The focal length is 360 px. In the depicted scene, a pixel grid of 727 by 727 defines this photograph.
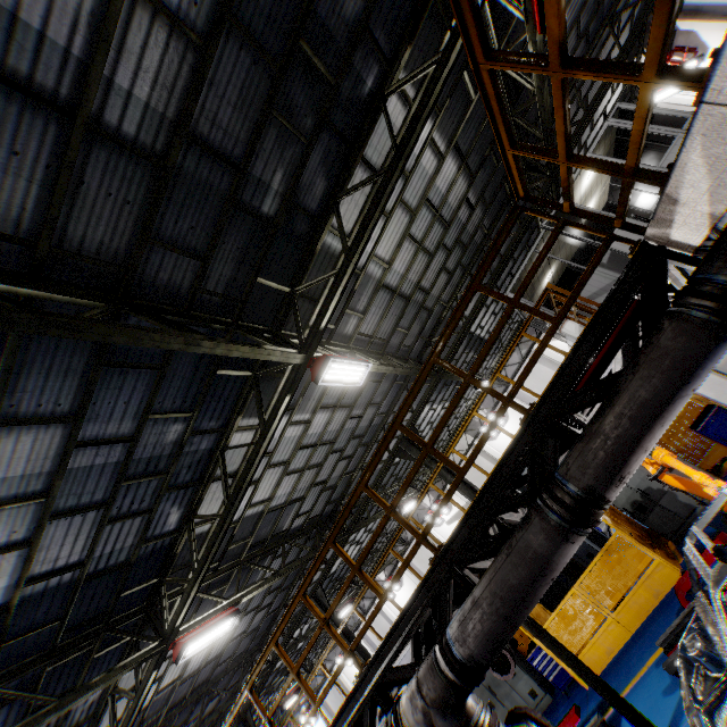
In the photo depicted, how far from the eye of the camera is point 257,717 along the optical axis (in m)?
24.5

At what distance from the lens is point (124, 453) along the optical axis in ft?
20.7

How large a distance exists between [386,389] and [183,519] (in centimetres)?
750

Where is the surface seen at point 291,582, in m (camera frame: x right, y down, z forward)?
(-3.19, 9.68, 16.09)

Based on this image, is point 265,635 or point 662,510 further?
point 265,635

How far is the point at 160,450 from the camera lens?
271 inches

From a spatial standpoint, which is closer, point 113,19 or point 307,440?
point 113,19

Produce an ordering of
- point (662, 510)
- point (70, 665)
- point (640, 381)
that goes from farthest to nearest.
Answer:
point (662, 510)
point (70, 665)
point (640, 381)

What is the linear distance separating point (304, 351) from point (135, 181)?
3575mm

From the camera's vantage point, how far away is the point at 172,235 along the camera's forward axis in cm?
511

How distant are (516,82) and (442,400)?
44.5 feet

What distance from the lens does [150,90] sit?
415cm

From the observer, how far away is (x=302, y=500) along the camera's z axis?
12.6 meters

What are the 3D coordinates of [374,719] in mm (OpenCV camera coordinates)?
(184, 6069, 6195)

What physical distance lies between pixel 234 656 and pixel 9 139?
1894cm

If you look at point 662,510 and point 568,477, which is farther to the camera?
point 662,510

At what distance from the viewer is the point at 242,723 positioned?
16859mm

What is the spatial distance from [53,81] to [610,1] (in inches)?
612

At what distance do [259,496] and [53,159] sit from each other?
8895 mm

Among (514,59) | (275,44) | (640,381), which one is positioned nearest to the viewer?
(514,59)

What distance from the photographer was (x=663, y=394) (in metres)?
2.92

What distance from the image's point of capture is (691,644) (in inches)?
200

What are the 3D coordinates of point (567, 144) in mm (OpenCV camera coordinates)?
(1569, -1682, 2797)
